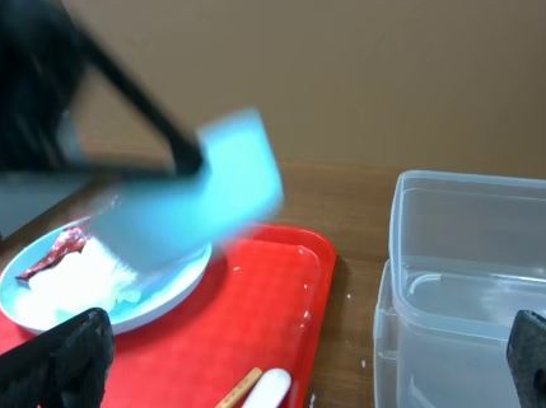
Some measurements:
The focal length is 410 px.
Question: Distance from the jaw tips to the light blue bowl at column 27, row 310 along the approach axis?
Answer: 193 millimeters

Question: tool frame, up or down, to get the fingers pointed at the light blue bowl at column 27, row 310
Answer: down

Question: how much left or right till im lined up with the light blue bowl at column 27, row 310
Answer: 239 millimeters to the left

